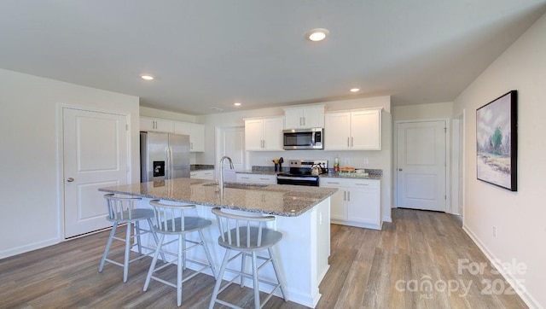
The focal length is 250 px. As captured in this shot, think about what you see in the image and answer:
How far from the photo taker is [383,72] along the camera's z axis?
2979mm

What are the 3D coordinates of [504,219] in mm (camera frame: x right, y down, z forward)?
(2303, 649, 2496)

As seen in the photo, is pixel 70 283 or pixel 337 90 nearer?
pixel 70 283

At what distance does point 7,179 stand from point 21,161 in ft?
0.80

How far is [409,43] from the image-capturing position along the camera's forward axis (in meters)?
2.22

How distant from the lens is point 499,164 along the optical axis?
2496 millimetres

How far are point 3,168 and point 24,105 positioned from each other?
789mm

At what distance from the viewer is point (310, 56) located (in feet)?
8.27

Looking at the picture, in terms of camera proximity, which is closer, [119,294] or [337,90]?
[119,294]

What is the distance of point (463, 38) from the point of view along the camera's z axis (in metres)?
2.13

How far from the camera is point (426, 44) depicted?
7.34 feet

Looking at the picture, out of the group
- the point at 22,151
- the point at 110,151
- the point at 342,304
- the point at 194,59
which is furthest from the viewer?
the point at 110,151

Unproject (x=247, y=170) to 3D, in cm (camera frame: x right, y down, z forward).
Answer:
(-58, 36, 575)

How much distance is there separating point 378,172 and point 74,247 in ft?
15.3

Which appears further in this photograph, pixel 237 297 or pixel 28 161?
pixel 28 161

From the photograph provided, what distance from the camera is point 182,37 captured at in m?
2.10

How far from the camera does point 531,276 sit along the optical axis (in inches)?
79.6

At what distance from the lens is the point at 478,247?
319 cm

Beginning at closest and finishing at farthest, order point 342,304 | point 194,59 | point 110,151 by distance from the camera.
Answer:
1. point 342,304
2. point 194,59
3. point 110,151

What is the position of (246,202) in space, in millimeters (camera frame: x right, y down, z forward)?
(-216, 388, 2020)

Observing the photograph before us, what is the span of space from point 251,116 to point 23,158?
3.74 meters

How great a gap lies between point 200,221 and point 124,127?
105 inches

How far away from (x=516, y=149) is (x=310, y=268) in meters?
2.07
